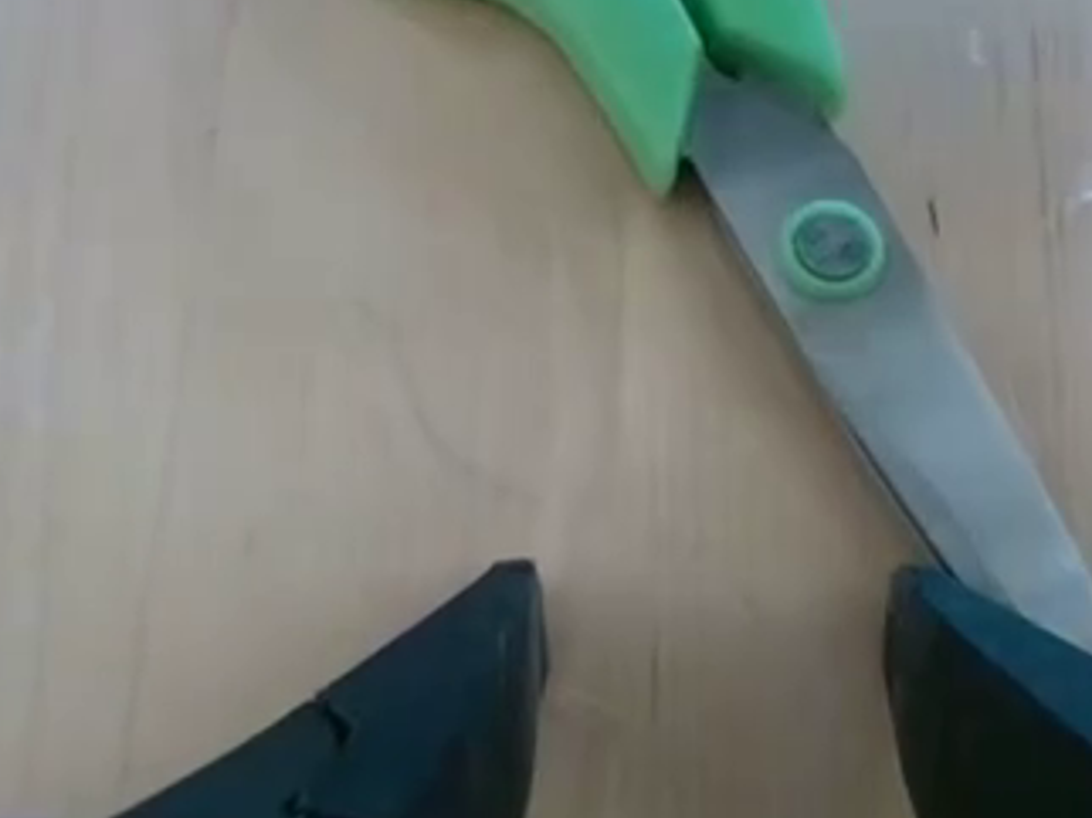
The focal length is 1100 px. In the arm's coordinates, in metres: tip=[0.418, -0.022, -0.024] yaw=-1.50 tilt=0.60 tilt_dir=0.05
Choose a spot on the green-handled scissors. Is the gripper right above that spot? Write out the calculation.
Green-handled scissors: pixel (774, 184)
Spot straight below the gripper: (707, 622)
Offset right in the image ≈ 0.007 m
Offset up in the image ≈ 0.046 m
Image right, in the arm's axes = (cos(yaw), sin(yaw)) = (cos(-1.50), sin(-1.50)) = (0.071, -0.997)
Image up, in the arm's axes = (-sin(yaw), cos(yaw)) = (0.997, 0.071)
Move = offset right × image right + offset up × image up = 0.007 × (0.071, -0.997) + 0.046 × (0.997, 0.071) = (0.046, -0.004) m
Target = tip + move = (0.418, -0.022) + (0.046, -0.004) = (0.464, -0.026) m
Length of the move = √(0.046² + (-0.004)²) = 0.046 m
Lined up (within 0.02 m)? 0.046 ≥ 0.02, so no
